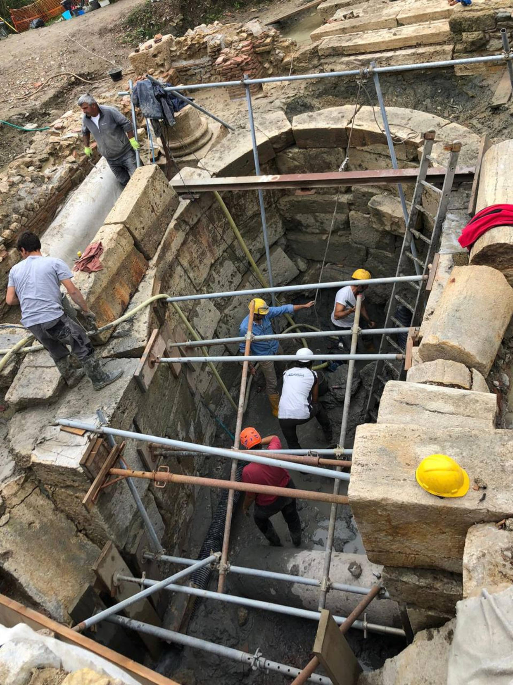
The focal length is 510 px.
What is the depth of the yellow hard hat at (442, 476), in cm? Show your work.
Endpoints: (415, 478), (469, 478)
Real size ≈ 23.8 cm
Apparent size = 469 - 415 = 54 px
Distance = focal length * real size / apparent size = 510 * 23.8 / 54 = 224.8 cm
